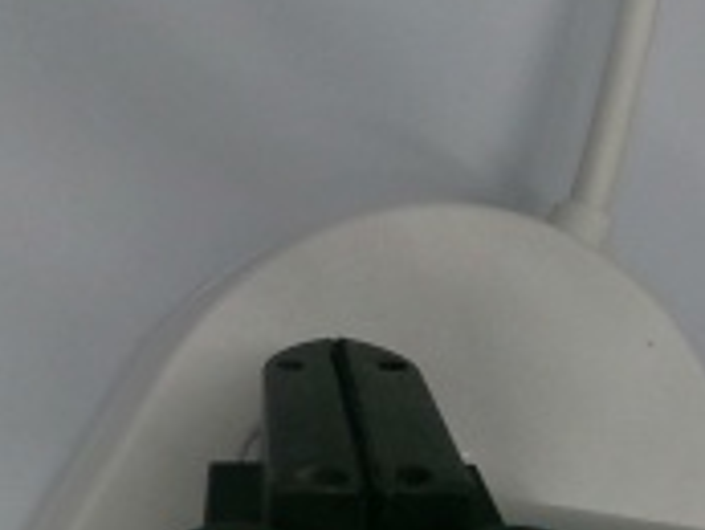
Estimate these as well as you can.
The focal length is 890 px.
Do you think the spot at pixel x=112, y=38 or the spot at pixel x=165, y=527 is closer to the camera?
Answer:
the spot at pixel x=165, y=527
i need the depth for the spot at pixel x=328, y=348
Use centimetres.
Answer:
approximately 11.1 centimetres
Along the viewing direction, how far away is the spot at pixel x=291, y=250 (centimetres)?
Answer:
approximately 11.4 centimetres
How far away from the viewer does the spot at pixel x=434, y=295 sit (centimetres)?
Answer:
approximately 12.1 centimetres
Which is closer to the camera if you compare the spot at pixel x=2, y=59 and the spot at pixel x=405, y=75?
Answer:
the spot at pixel x=2, y=59
